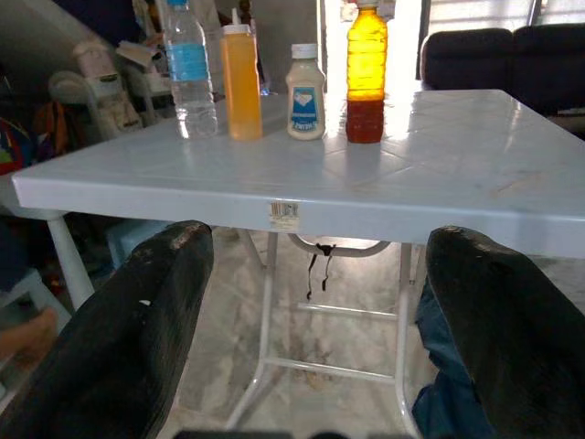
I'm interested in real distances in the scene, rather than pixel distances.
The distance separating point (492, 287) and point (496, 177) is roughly 36 cm.
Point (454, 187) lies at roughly 37 cm from the camera.
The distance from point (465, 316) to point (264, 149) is 47 cm.
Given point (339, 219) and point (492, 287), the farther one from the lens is point (339, 219).
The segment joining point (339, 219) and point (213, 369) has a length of 91 cm.
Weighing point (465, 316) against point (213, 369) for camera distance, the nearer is point (465, 316).
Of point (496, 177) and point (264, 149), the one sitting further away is point (264, 149).
